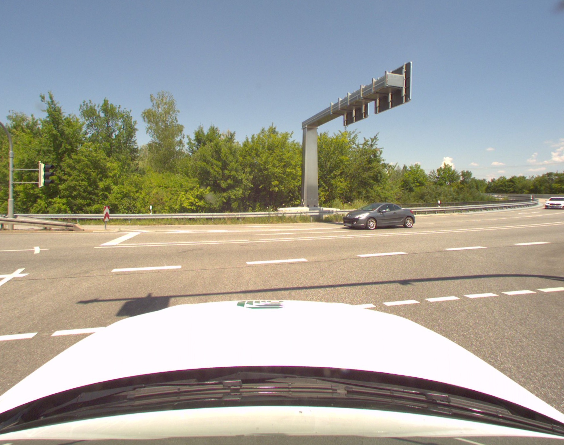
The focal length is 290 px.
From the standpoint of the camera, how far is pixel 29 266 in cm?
615

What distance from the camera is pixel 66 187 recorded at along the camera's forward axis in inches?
796

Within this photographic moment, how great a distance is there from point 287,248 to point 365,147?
80.3 feet

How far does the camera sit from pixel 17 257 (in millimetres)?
7189

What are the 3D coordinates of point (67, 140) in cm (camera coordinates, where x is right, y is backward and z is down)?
(-1796, -2188, -673)

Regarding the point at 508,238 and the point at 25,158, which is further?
the point at 25,158

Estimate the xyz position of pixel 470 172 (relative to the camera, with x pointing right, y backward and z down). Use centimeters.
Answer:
(5139, -8304, -1391)

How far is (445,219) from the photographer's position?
893 inches

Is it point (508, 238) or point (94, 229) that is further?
point (94, 229)

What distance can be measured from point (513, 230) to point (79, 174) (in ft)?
90.2

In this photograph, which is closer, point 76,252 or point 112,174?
point 76,252

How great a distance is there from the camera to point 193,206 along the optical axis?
22.4 meters

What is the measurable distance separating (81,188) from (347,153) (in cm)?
2569

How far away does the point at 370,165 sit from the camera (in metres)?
29.3

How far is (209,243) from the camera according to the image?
9921mm

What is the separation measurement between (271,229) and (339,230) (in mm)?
3532

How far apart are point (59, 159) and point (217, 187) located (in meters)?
12.9

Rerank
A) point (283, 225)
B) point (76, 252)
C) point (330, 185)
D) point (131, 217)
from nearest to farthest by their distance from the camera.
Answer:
point (76, 252)
point (283, 225)
point (131, 217)
point (330, 185)

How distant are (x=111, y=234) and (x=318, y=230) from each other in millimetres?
9913

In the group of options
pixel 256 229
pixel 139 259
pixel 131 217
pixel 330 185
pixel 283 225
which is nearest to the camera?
pixel 139 259

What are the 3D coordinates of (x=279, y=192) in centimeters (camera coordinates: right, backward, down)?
(-33, -2896, -306)

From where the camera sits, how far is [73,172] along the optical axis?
20.3m

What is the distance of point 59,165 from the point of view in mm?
21103
